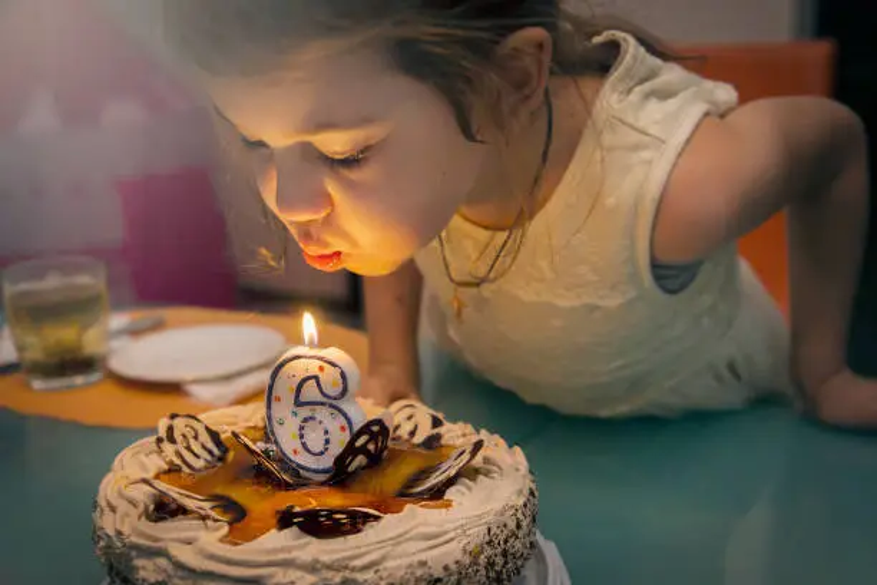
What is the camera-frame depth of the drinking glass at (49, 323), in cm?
95.7
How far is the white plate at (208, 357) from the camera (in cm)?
98.2
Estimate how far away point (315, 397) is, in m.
0.600
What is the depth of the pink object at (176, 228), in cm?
83.9
